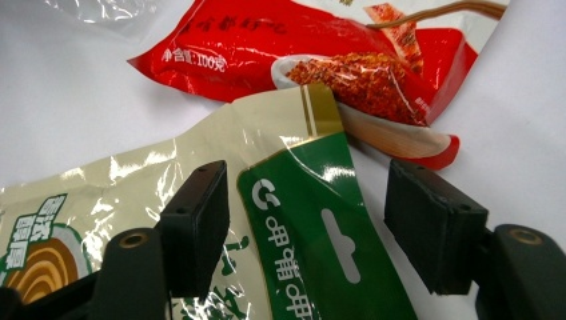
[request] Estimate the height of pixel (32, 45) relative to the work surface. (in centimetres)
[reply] ~0.0 cm
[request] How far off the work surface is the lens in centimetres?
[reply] ~11.9 cm
